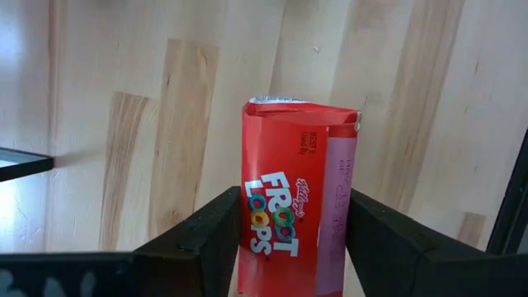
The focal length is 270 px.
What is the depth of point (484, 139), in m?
0.195
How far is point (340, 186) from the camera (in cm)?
8.8
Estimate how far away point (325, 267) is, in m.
0.091
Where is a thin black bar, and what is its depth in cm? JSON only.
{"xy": [512, 217], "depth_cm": 20.1}
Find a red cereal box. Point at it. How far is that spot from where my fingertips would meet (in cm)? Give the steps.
Where the fingertips would meet: pixel (291, 197), depth ~ 11.0 cm
Red cereal box: pixel (299, 133), depth ~ 8.6 cm
Forward = object depth - fingertip depth = 8.6 - 11.0 = -2.4 cm
Right of the fingertips ~ 0.1 cm
Down from the fingertips ~ -2.5 cm
Total distance = sqrt(forward**2 + right**2 + down**2) = sqrt((-2.4)**2 + 0.1**2 + (-2.5)**2) = 3.5 cm
